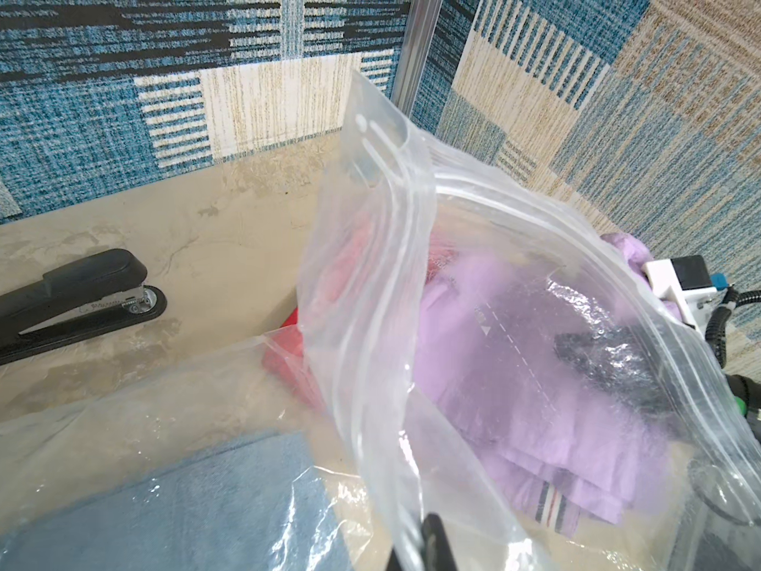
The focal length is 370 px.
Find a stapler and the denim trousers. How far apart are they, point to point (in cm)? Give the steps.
Stapler: pixel (49, 308), depth: about 30.5 cm
Denim trousers: pixel (169, 543), depth: about 25.5 cm
Difference across the image: about 20.4 cm
Depth difference = 30.5 - 25.5 = 5.0 cm
Straight-line distance = sqrt(difference across the image^2 + depth difference^2) = sqrt(20.4^2 + 5.0^2) = 21.0 cm
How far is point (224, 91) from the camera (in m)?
0.469
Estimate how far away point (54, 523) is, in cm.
24.1
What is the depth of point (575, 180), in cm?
56.4
